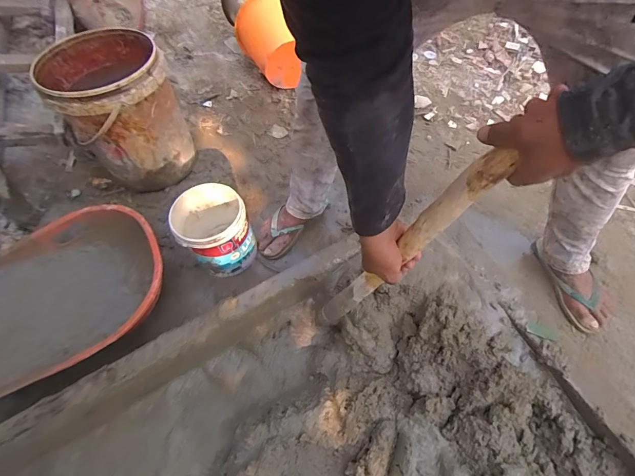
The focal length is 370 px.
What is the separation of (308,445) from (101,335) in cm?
57.5

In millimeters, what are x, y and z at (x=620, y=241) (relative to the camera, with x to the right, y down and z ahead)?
(865, 10, 987)

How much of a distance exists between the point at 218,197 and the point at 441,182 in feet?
2.275

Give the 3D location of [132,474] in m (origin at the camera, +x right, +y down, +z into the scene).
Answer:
(-0.392, 0.504, 0.805)

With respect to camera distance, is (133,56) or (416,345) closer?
(416,345)

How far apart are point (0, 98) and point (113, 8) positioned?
53.6cm

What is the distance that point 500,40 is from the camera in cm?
144.7

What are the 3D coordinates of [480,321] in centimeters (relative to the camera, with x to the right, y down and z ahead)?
(35.5, 18.1, 77.1)

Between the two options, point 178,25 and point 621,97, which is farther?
point 178,25

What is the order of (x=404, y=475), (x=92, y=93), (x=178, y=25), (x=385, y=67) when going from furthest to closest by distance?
(x=178, y=25) → (x=92, y=93) → (x=404, y=475) → (x=385, y=67)

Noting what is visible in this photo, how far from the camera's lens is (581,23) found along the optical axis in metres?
0.454

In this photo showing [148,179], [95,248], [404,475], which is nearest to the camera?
[404,475]

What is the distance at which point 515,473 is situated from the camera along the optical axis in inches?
24.70

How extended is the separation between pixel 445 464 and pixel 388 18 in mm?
724

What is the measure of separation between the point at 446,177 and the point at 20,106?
1609 millimetres

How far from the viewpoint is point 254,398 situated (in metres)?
0.860

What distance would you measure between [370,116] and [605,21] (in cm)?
35.1

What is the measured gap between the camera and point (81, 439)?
83.2 centimetres

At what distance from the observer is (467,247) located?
869 mm

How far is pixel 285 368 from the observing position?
88.6 cm

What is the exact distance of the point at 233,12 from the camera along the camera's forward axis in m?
1.353

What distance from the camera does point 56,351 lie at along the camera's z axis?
89.0cm
